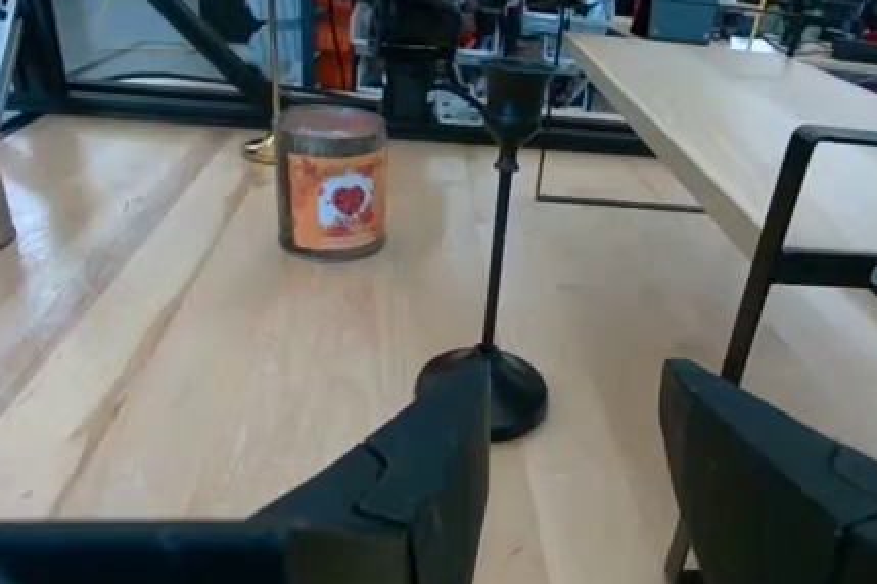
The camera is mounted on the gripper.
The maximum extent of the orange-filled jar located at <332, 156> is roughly 10.9 cm.
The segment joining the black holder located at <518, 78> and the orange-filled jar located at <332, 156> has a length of 19.7 cm.
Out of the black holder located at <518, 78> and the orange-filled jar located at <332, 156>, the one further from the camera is the orange-filled jar.
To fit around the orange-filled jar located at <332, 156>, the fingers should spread 6.9 cm.
